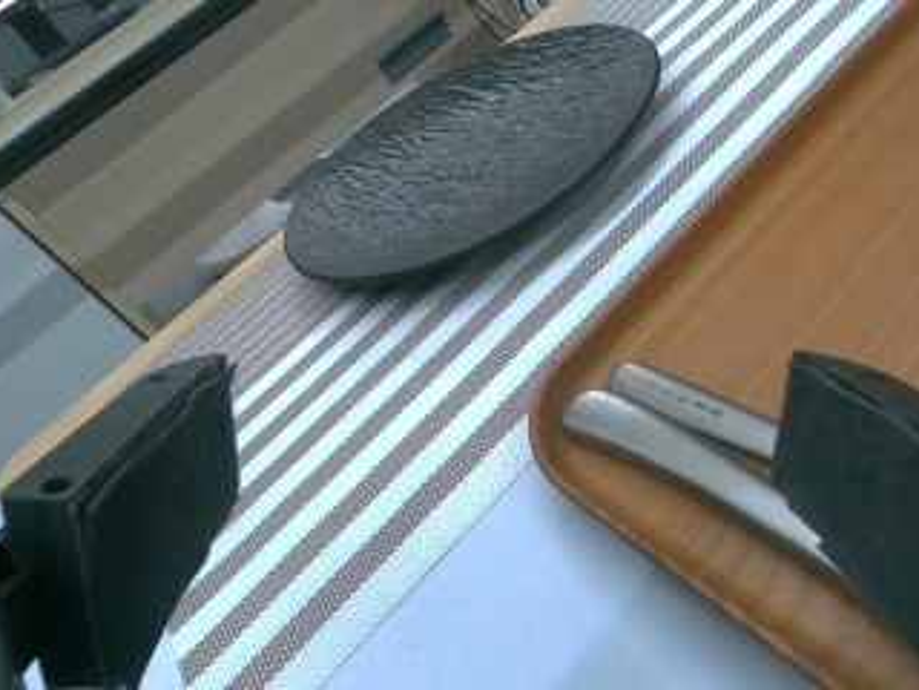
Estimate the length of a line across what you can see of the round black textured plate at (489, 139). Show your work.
Physical span ≈ 19.7 cm
Edges: (288, 251), (657, 57)
Apparent span = √((657 - 288)² + (251 - 57)²) = 417 px
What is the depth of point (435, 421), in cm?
21.7
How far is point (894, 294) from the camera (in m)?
0.163
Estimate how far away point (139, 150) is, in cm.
121.5
